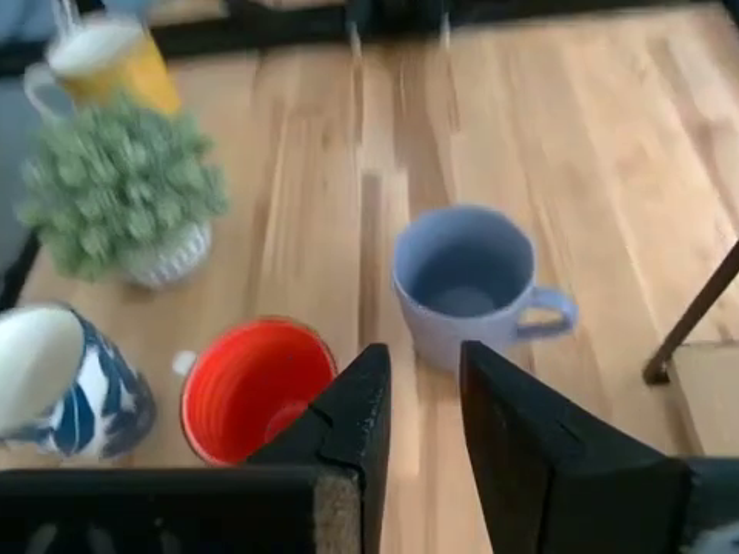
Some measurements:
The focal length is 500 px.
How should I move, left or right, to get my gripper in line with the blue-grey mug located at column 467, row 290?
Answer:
Right, judging by the image.
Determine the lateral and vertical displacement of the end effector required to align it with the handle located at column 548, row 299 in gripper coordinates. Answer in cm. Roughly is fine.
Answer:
Move the gripper 9cm to the right and 6cm down.
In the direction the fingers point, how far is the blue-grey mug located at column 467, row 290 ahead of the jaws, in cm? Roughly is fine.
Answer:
Approx. 27cm.
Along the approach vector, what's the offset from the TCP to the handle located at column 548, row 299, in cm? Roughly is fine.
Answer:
Something like 18cm.
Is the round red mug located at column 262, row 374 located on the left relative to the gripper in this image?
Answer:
yes
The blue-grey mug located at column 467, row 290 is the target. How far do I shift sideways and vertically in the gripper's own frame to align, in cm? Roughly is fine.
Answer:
You'd move 6cm to the right and 9cm down.
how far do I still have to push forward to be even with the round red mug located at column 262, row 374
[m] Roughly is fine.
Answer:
About 0.18m.
